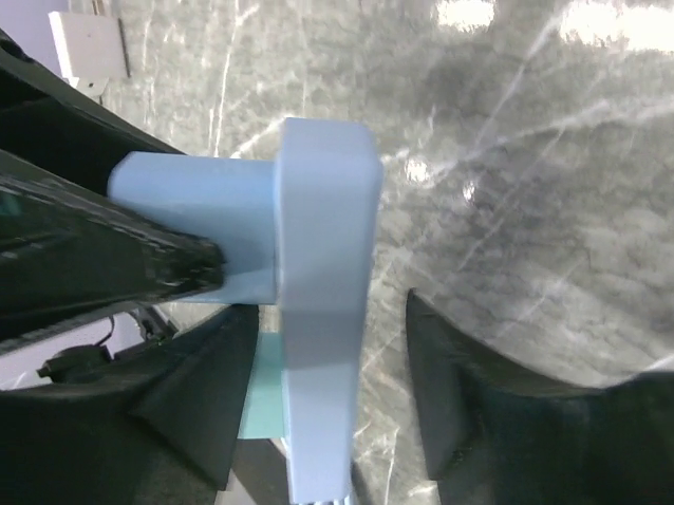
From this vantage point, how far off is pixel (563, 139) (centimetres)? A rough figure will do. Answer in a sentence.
Pixel (563, 139) is at a depth of 15 cm.

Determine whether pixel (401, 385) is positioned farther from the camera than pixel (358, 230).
Yep

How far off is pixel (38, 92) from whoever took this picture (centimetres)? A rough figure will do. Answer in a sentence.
The photo places pixel (38, 92) at a depth of 12 cm.

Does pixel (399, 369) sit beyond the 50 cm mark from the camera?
Nope

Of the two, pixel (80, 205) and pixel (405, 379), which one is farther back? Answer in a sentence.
Of the pair pixel (80, 205) and pixel (405, 379), the one farther out is pixel (405, 379).

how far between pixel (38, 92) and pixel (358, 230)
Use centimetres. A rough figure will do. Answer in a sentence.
A straight line from pixel (38, 92) to pixel (358, 230) would be 10 cm long.

